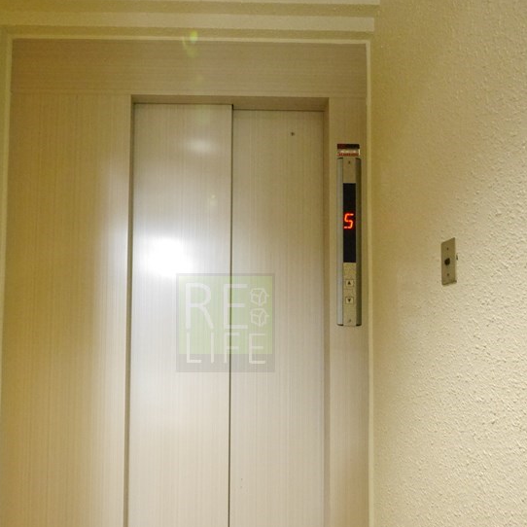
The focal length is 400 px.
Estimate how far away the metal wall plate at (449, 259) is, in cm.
109.6
